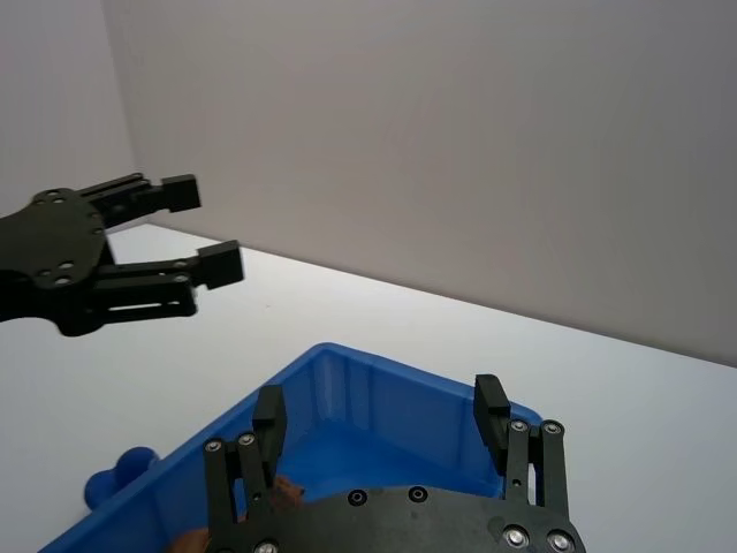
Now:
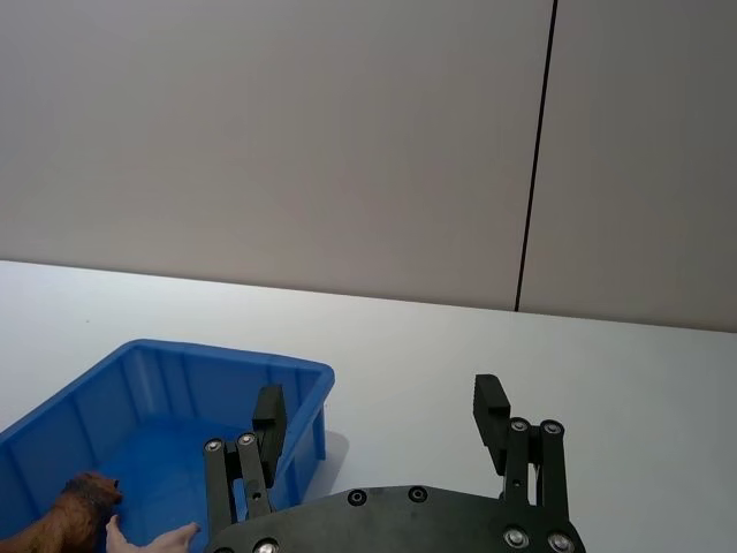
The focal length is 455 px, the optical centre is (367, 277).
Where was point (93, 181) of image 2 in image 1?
[283, 172]
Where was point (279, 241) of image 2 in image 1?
[457, 249]
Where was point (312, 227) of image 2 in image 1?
[496, 238]
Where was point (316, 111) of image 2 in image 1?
[522, 113]
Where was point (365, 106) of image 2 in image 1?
[583, 109]
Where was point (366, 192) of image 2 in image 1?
[567, 207]
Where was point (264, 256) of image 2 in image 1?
[438, 262]
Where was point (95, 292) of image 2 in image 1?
[273, 277]
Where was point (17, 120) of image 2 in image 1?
[228, 113]
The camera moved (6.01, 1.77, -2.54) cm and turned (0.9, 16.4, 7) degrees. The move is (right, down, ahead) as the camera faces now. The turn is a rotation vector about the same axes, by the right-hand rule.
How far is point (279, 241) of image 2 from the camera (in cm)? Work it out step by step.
In image 1: (457, 249)
Lens distortion: small
Without the rotation = (457, 249) rotated by (-0.9, -16.4, -7) degrees = (322, 254)
Shift in x = 322 - 279 = 43 px
Pixels from centre = 322 - 367 = -45 px
Depth = (focal length × move right - pixels from centre × move ahead) / shift = (455 × 6.01 - (-45) × (-2.54)) / 43 = (2734.55 - 114.3) / 43 = 2620.25 / 43 = 60.9 cm
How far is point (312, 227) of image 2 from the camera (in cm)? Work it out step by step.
In image 1: (496, 238)
Lens distortion: small
Without the rotation = (496, 238) rotated by (-0.9, -16.4, -7) degrees = (358, 239)
Shift in x = 358 - 312 = 46 px
Pixels from centre = 358 - 367 = -9 px
Depth = (focal length × move right - pixels from centre × move ahead) / shift = (455 × 6.01 - (-9) × (-2.54)) / 46 = (2734.55 - 22.86) / 46 = 2711.69 / 46 = 58.9 cm
